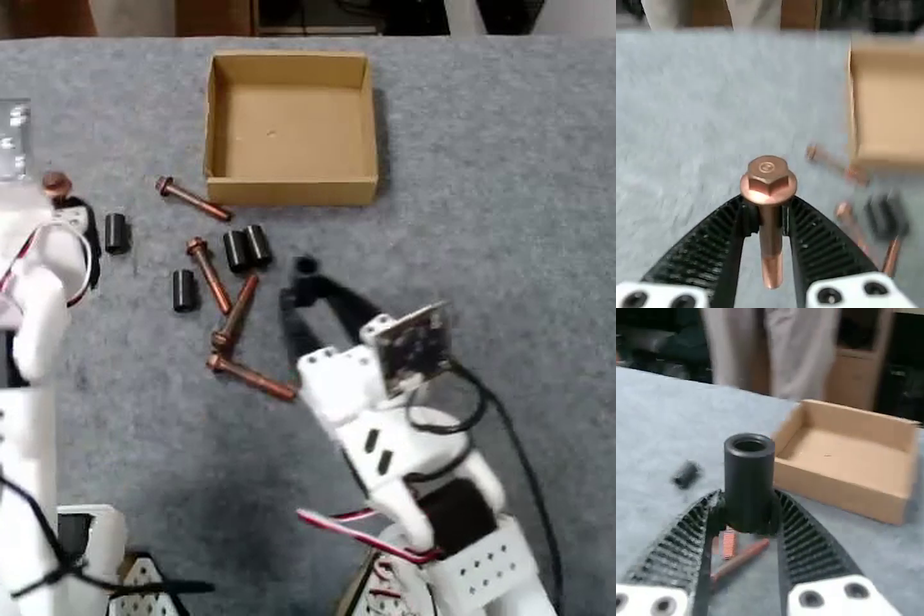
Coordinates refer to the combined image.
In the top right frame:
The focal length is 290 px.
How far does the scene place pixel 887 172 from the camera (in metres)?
0.311

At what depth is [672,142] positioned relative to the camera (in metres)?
0.345

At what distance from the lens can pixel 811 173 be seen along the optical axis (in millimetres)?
314

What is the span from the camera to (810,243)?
0.097m

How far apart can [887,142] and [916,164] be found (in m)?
0.046

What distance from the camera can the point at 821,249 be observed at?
0.309 feet

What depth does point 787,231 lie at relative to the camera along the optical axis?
0.386 ft

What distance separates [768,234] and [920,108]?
30.2 centimetres

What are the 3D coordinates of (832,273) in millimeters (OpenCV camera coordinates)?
(18, 35, 86)

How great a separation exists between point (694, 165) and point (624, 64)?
20.8 centimetres

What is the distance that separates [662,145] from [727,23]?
0.819m

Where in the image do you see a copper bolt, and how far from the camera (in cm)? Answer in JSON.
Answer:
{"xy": [768, 183], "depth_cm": 11.0}

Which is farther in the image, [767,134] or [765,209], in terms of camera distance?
[767,134]

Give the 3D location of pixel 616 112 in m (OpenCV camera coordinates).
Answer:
(-0.193, -0.052, 0.375)

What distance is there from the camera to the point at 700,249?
0.094 metres

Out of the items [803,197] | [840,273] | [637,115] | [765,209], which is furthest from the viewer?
[637,115]

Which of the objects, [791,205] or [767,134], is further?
[767,134]

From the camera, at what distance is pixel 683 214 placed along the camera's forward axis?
0.977 ft
